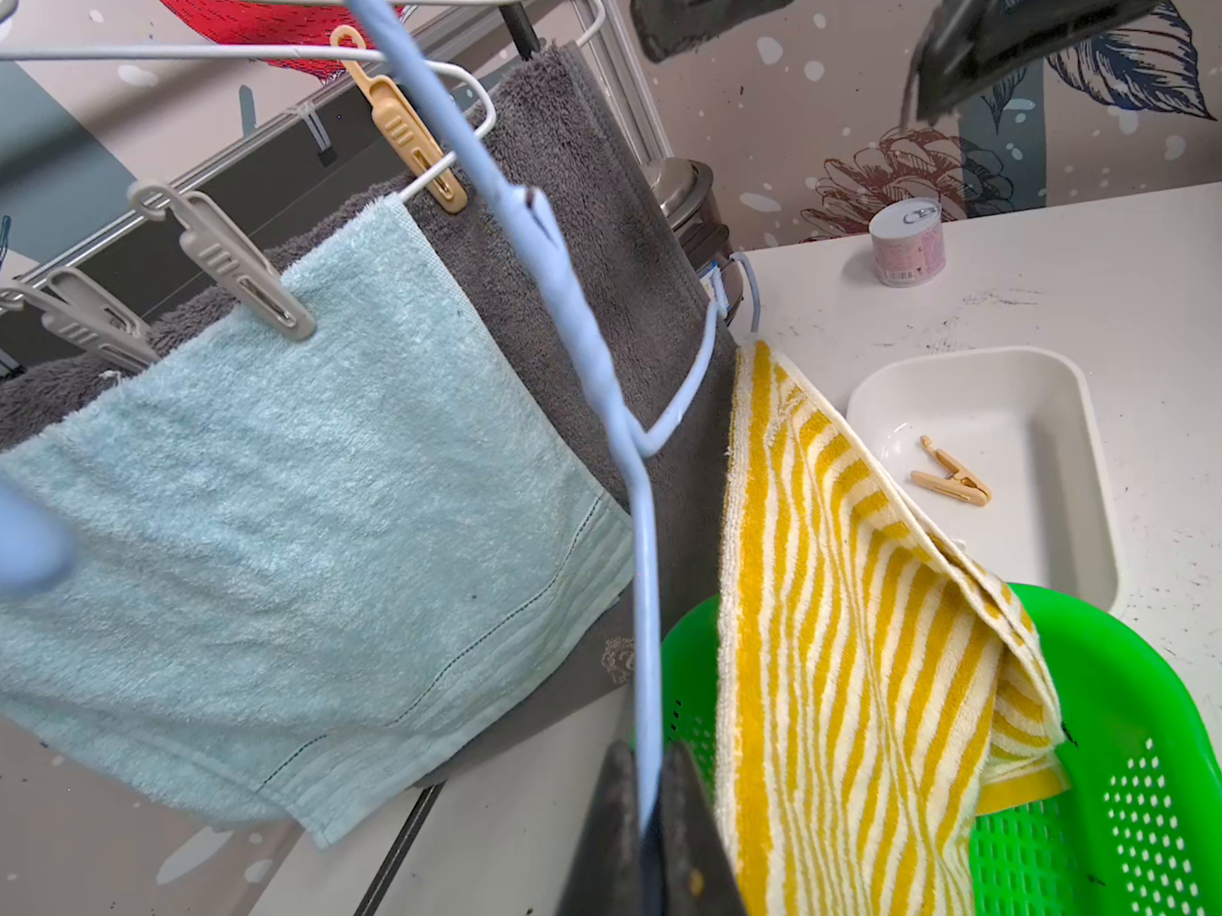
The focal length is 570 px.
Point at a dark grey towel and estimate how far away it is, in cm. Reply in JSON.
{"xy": [556, 142], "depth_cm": 27.1}
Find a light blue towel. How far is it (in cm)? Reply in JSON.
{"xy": [359, 545], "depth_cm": 29.6}
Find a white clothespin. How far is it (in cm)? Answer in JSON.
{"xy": [219, 247], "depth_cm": 19.8}
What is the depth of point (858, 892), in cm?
20.6
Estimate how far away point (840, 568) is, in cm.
25.5
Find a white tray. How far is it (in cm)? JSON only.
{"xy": [999, 405], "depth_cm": 48.4}
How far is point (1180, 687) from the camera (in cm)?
24.9
